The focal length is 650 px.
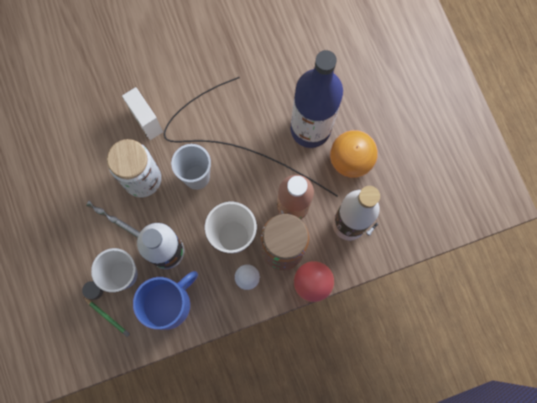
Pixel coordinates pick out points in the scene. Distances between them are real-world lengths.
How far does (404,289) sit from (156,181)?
0.95 m

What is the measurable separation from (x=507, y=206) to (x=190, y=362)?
0.99 meters

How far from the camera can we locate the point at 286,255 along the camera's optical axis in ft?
3.29

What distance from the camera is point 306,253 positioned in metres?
1.15

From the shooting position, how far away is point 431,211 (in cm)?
117.1

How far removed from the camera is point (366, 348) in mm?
1802

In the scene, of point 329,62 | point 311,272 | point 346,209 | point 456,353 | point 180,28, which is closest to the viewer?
point 329,62

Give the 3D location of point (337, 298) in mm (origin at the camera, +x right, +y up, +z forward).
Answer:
(195, -273, 1830)

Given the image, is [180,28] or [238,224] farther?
[180,28]

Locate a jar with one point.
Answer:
[284, 242]

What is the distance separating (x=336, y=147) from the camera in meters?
1.13

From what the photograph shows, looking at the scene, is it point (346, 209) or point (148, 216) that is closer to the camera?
point (346, 209)

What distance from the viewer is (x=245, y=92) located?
121.6cm

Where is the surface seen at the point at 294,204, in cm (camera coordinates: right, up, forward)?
(4.3, -0.5, 105.0)

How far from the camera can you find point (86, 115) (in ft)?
3.95

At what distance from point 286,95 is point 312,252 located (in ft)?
0.98

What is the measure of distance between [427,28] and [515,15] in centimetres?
93.0

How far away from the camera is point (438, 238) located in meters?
1.16
